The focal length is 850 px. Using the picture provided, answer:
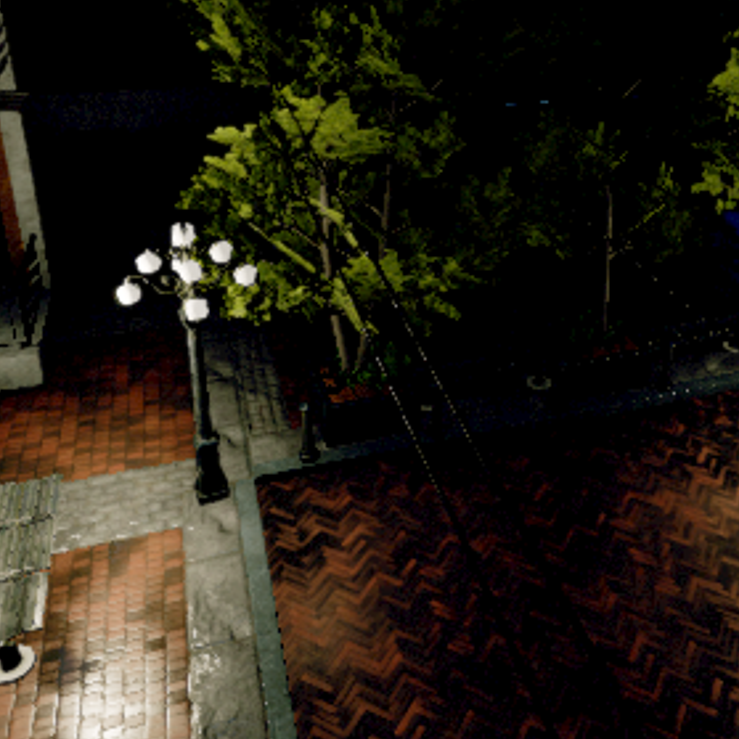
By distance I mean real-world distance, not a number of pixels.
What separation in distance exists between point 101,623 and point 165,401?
404 centimetres

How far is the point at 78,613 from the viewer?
33.3 ft

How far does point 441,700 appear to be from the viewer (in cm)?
907

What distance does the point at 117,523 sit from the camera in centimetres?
1125

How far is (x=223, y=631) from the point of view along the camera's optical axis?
9781 mm

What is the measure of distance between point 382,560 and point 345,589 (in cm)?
58

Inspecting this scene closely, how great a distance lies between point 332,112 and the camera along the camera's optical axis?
883cm

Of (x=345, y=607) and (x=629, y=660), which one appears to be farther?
(x=345, y=607)

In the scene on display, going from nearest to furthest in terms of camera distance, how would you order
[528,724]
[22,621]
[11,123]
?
[528,724] < [22,621] < [11,123]

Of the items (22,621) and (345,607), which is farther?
(345,607)

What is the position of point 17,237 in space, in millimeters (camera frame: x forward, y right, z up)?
(15009, -5798, 2363)

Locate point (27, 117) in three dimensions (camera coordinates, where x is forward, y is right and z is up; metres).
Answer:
(15.94, -6.16, 4.72)

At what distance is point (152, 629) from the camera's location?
390 inches

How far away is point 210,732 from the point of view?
8844mm

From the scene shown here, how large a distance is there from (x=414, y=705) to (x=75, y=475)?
556 centimetres

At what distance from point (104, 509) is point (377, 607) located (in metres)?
3.71

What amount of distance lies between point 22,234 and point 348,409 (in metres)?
6.82

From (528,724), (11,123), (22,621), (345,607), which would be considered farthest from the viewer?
(11,123)

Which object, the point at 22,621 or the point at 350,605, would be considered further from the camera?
the point at 350,605

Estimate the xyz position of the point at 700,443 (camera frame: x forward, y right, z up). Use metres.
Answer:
(12.09, 4.82, -1.03)

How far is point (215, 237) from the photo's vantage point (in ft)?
34.2

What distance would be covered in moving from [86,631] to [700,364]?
9451 mm

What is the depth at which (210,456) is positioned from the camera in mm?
11175
